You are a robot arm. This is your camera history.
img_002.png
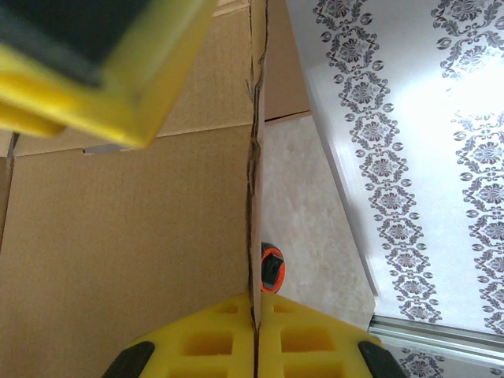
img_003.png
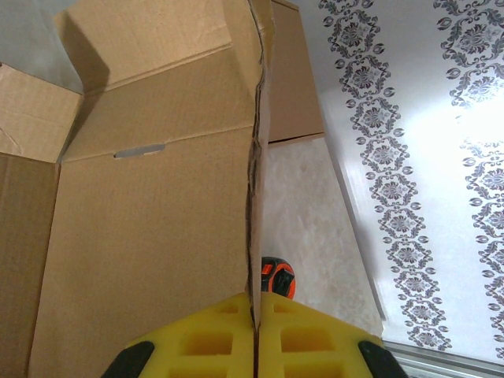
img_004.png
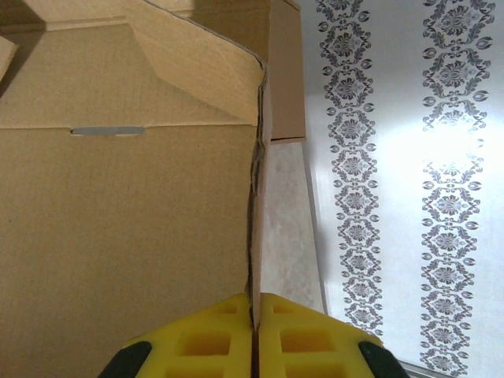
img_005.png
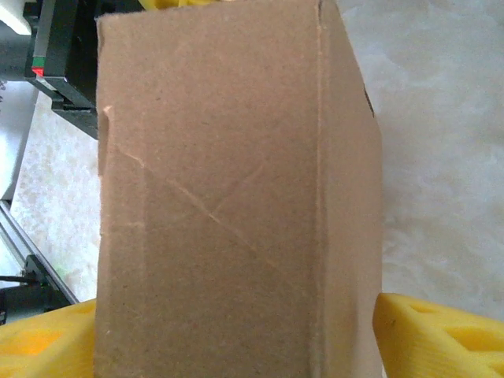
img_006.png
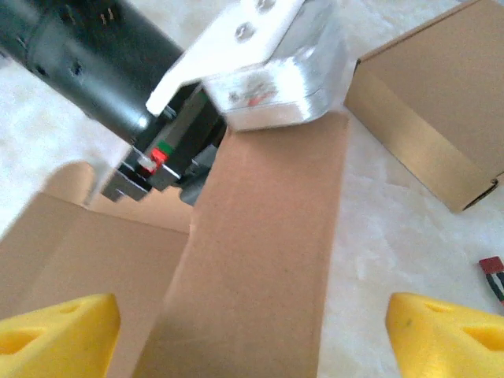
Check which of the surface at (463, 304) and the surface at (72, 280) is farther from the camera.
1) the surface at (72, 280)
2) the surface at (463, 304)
1
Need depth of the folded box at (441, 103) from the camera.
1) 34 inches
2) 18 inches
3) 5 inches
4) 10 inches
4
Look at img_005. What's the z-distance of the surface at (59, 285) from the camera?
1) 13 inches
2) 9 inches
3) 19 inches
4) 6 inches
3
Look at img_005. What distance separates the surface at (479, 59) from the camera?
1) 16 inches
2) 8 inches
2
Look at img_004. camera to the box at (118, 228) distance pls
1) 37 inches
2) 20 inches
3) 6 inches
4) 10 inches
3
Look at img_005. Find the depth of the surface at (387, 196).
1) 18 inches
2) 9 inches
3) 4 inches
2
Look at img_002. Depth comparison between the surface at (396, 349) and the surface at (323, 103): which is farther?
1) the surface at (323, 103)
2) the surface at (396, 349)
2
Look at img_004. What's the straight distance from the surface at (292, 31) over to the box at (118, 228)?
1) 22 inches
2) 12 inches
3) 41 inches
2
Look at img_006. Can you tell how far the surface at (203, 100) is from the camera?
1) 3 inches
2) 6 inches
2
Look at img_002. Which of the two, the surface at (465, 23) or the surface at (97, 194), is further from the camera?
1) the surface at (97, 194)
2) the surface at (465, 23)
2
